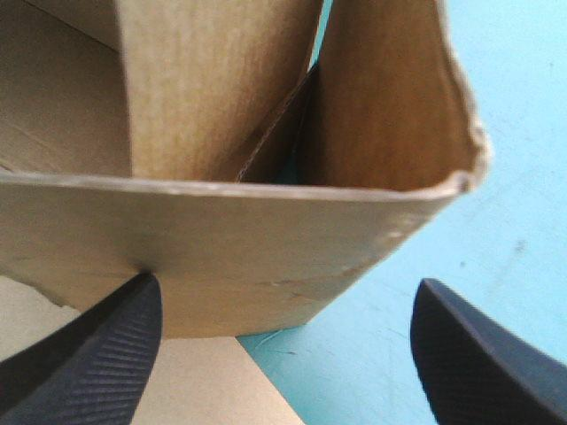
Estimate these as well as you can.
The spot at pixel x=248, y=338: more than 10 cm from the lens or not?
Yes.
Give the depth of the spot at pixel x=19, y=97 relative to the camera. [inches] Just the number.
10.3
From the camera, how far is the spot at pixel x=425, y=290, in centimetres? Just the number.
11.1
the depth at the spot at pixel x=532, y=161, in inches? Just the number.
10.9
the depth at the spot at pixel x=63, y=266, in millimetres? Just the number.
117
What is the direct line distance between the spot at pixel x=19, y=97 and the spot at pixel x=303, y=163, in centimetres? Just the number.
17.5
